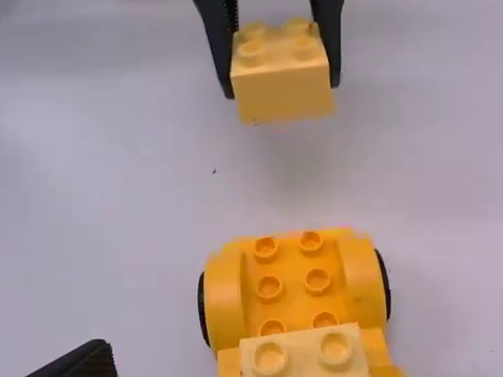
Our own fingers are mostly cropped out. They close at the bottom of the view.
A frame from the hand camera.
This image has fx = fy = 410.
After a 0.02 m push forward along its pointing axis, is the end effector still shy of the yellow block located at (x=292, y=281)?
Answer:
Yes.
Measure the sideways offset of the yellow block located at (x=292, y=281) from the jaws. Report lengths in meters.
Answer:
0.006 left
